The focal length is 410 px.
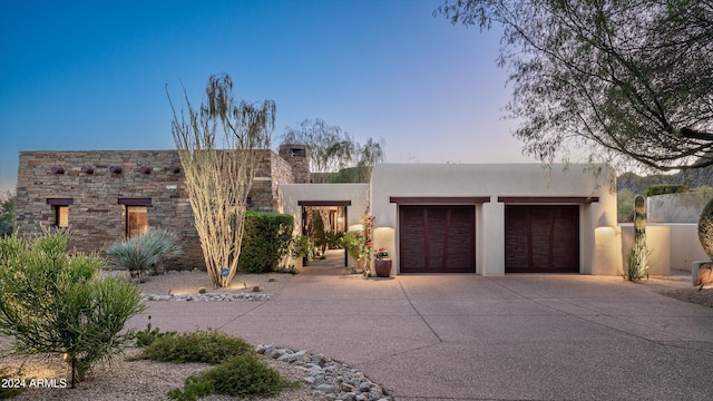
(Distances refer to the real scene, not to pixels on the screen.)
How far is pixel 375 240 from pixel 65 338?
923 cm

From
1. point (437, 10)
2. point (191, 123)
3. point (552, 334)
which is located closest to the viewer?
point (552, 334)

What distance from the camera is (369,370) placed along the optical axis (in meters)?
4.32

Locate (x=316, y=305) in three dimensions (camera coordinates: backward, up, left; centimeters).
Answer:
(-788, -201, 76)

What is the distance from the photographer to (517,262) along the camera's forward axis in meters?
12.6

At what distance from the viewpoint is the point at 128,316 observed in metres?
3.56

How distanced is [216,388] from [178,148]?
7.81 metres

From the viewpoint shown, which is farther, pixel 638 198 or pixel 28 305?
pixel 638 198

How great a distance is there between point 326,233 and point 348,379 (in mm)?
14876

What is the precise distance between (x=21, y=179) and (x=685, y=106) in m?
17.4

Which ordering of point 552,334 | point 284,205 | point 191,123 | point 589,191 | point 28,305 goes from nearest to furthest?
point 28,305 < point 552,334 < point 191,123 < point 589,191 < point 284,205

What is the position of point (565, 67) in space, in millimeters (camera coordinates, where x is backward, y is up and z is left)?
(-7789, 2515, -3946)

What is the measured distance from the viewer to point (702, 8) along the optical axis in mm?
5875

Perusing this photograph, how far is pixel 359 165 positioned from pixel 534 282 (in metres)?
11.6

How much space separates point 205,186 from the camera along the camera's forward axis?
9.75 meters

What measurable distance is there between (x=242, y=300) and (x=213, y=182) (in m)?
3.12

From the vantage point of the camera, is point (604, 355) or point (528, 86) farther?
point (528, 86)

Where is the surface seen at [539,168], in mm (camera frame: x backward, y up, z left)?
(-12188, 939, -5417)

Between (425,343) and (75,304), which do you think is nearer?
(75,304)

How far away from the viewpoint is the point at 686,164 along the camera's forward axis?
825 centimetres

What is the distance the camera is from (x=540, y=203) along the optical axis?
12.3m

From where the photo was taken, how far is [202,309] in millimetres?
7730

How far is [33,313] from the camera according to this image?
3256 millimetres
